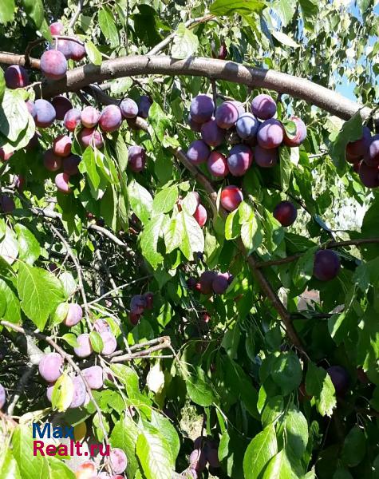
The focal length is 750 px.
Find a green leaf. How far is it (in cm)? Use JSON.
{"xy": [38, 293], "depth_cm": 92.8}
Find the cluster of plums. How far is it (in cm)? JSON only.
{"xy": [244, 136], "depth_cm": 93.0}
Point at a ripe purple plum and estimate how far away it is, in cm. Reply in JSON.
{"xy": [358, 147], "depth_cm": 89.3}
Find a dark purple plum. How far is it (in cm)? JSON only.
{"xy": [326, 265], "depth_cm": 96.6}
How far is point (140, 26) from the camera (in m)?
1.19
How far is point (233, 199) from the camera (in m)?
0.94
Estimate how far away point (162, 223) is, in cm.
97.0
